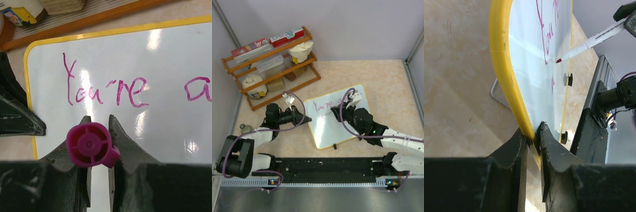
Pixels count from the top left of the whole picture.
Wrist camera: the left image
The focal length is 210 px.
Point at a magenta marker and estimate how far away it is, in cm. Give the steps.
Pixel: (89, 145)
Edge pixels: (66, 144), (112, 145)
Apparent span = sqrt((112 - 66)^2 + (145 - 144)^2) = 46 px
Real span: about 1.7 cm
Depth = focal length * real span / apparent span = 210 * 1.7 / 46 = 7.8 cm
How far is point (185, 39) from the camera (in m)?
0.18
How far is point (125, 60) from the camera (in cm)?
20.2
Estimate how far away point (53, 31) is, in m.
0.51
